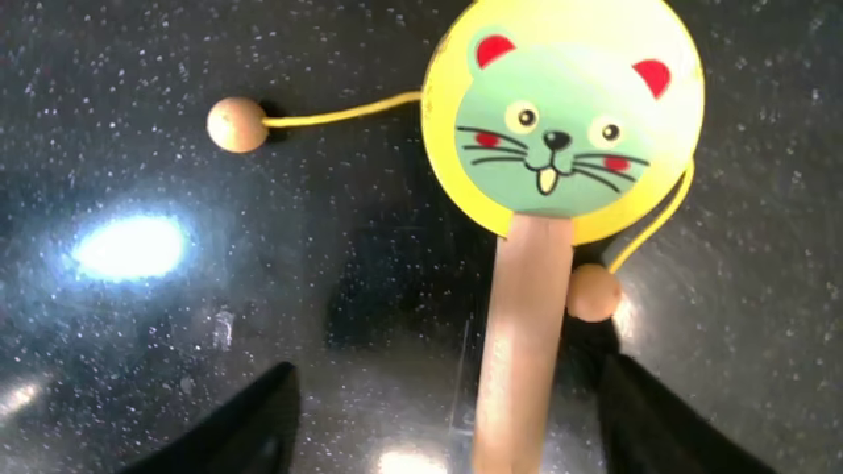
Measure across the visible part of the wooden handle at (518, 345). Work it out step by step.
Actual size ≈ 1.4 cm
Edges: (486, 341), (556, 351)
Size in pixels = √((556 - 486)² + (351 - 341)²) = 71 px
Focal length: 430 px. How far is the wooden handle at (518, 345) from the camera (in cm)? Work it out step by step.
Distance = focal length × actual size / size in pixels = 430 × 1.4 / 71 = 8.5 cm
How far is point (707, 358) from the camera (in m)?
0.10
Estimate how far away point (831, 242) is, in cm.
8.9
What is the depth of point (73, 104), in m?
0.10
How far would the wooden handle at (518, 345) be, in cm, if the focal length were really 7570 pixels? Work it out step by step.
Distance = focal length × actual size / size in pixels = 7570 × 1.4 / 71 = 149.3 cm
